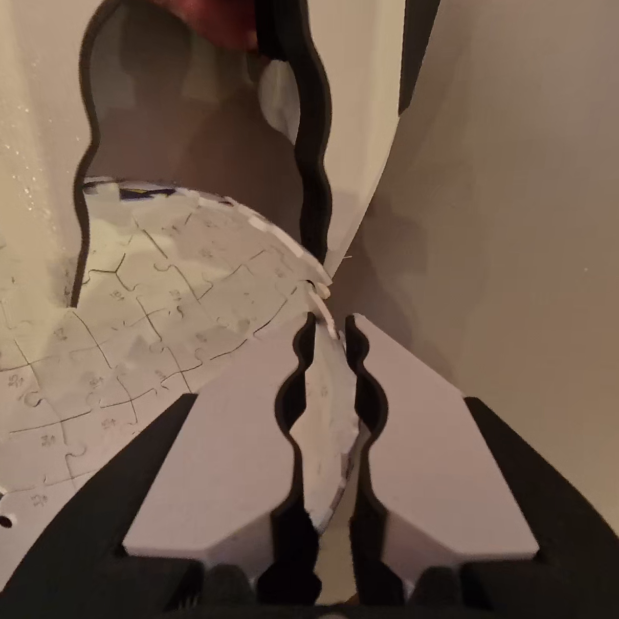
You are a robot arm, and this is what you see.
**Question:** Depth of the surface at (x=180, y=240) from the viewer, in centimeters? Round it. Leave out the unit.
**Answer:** 13

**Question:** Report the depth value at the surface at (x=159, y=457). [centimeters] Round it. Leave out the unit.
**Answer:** 8

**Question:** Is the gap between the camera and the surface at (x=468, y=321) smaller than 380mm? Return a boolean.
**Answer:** true

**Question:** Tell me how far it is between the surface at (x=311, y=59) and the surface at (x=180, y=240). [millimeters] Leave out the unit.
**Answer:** 63

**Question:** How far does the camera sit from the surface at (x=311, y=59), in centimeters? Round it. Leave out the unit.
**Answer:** 10

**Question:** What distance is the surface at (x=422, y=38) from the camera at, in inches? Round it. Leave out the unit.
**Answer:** 4

